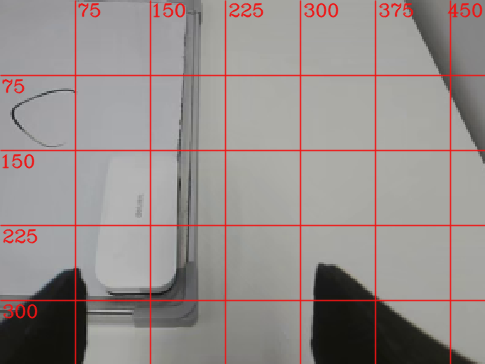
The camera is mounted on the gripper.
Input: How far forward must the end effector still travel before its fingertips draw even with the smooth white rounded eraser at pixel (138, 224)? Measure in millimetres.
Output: 252 mm.
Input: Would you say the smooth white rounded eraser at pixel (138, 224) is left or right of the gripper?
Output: Left.
